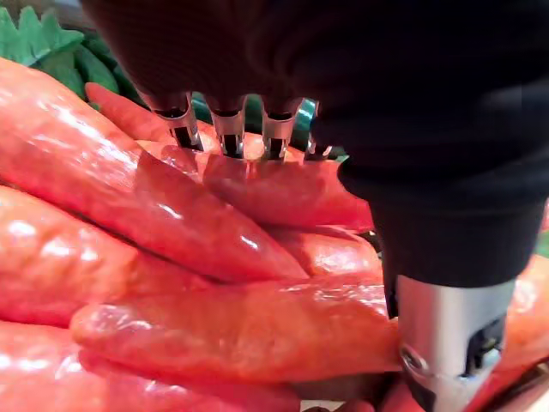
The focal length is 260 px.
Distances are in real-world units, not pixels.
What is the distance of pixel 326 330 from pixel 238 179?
76 mm

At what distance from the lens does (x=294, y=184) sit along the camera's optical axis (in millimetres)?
129

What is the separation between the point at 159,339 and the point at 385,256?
8.5 centimetres

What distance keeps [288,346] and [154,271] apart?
0.060 meters

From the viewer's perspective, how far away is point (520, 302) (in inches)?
4.20

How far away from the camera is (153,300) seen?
10.1 cm

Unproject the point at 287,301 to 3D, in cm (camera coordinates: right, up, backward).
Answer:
(0.3, -3.5, -10.7)

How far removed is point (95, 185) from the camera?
10.4 centimetres

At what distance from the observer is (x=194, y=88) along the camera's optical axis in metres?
0.087

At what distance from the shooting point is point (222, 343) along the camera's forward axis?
0.319ft

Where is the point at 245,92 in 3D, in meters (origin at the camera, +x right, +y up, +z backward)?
(-0.012, 0.041, -0.087)

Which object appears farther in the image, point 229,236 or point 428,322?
point 229,236

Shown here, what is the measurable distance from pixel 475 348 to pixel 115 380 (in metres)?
0.112

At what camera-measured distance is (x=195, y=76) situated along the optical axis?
0.080 metres

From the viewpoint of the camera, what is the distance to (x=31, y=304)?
9.1cm

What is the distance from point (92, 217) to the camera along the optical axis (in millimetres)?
106

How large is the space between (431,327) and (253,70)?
0.084m

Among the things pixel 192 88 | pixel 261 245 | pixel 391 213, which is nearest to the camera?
pixel 391 213

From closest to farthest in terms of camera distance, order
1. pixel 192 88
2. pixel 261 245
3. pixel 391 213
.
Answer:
pixel 391 213, pixel 192 88, pixel 261 245

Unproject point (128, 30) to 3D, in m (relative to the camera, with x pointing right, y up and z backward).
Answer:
(-0.037, 0.045, -0.063)

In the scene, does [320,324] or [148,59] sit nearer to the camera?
[148,59]

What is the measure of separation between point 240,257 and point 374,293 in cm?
5.7

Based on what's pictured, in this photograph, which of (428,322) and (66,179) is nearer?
(428,322)
